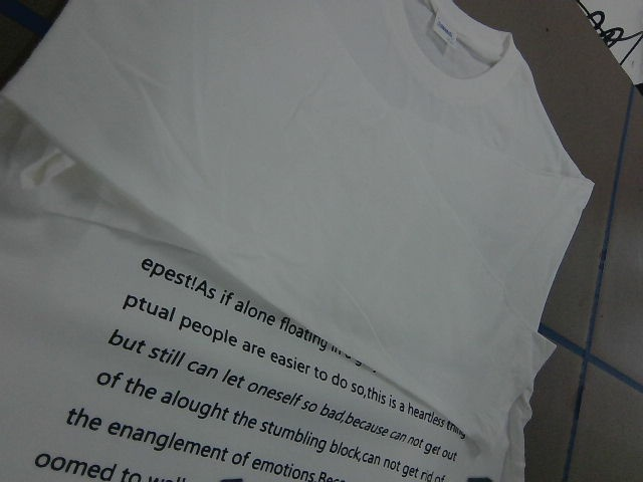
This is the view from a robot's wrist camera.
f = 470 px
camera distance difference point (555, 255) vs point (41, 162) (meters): 0.271
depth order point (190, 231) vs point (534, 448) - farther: point (534, 448)
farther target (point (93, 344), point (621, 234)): point (621, 234)
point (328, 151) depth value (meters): 0.342
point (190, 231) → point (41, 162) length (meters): 0.083
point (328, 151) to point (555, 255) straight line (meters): 0.305
